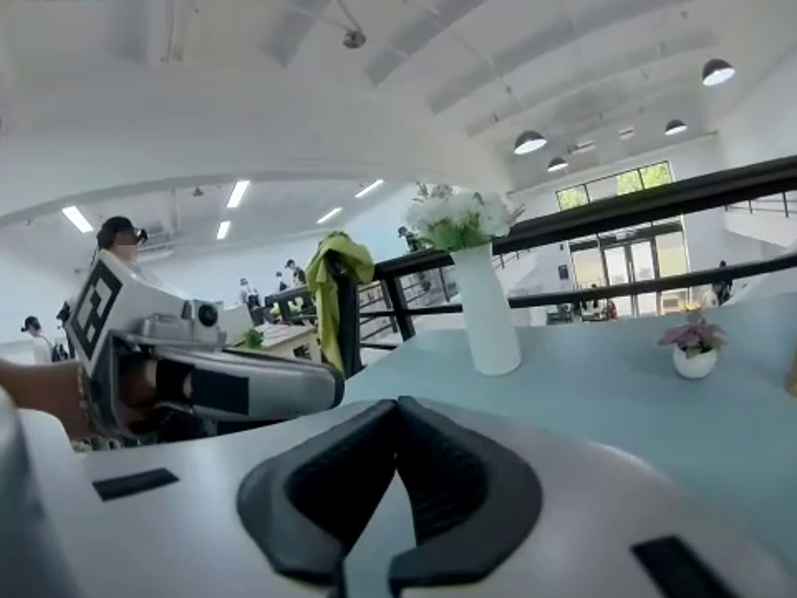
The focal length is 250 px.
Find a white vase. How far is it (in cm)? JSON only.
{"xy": [489, 305], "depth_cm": 42.5}
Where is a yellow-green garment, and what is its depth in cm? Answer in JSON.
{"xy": [327, 299], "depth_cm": 95.8}
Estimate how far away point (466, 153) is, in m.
4.76
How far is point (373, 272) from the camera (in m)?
1.05
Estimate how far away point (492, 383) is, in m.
0.40
